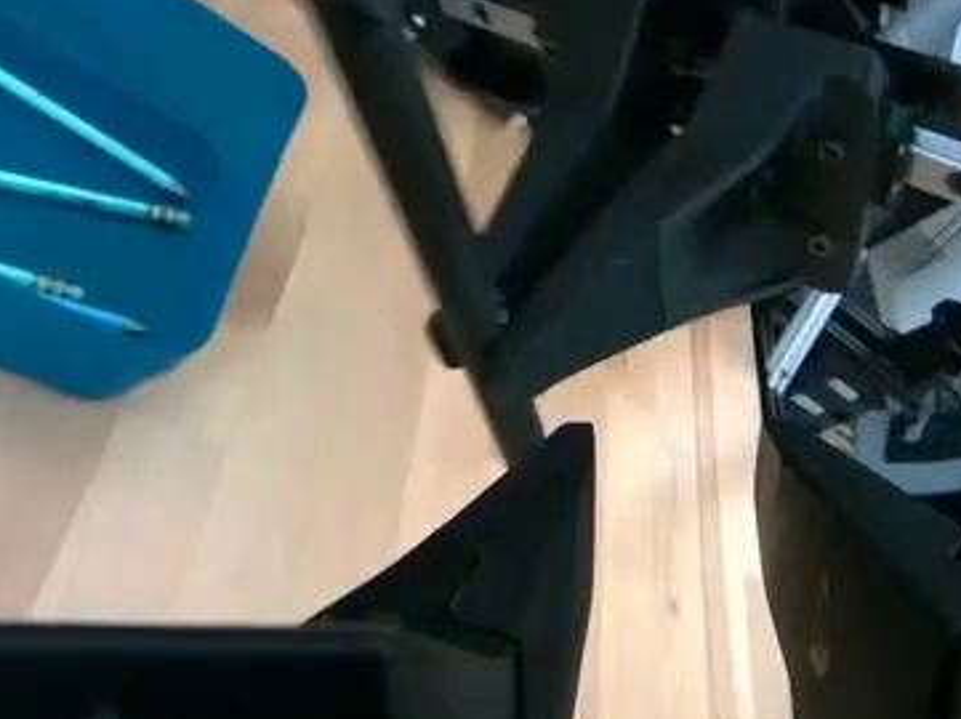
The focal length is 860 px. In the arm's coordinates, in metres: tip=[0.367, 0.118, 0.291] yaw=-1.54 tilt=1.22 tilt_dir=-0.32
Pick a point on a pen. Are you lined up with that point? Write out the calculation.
Pen: at (437, 193)
Where the gripper would land, going straight down: below the image
Gap right in the image: about -0.035 m
Gap up in the image: about 0.031 m
Image right, in the arm's axes = (cos(yaw), sin(yaw)) = (cos(-1.54), sin(-1.54)) = (0.031, -1.000)
Image up, in the arm's axes = (-sin(yaw), cos(yaw)) = (1.000, 0.031)
Move = gap right * image right + gap up * image up = -0.035 * (0.031, -1.000) + 0.031 * (1.000, 0.031) = (0.030, 0.036) m
New position = tip + move = (0.367, 0.118) + (0.030, 0.036) = (0.397, 0.154) m
Distance to move = sqrt(0.030^2 + 0.036^2) = 0.047 m
Lined up (within 0.02 m)? 0.047 >= 0.02, so no
